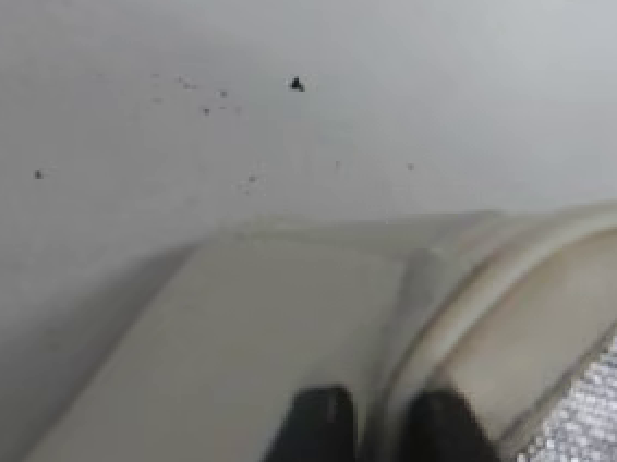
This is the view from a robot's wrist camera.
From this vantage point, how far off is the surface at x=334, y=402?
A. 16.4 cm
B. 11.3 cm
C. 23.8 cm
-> B
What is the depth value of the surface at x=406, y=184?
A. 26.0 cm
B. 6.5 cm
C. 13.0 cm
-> A
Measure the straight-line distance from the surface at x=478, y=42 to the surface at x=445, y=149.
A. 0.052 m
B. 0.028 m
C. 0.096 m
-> B
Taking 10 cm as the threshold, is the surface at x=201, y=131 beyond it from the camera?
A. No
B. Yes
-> B
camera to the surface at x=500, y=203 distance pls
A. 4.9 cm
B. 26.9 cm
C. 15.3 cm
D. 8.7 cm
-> B
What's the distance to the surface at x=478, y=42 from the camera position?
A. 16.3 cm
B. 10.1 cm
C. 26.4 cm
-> C
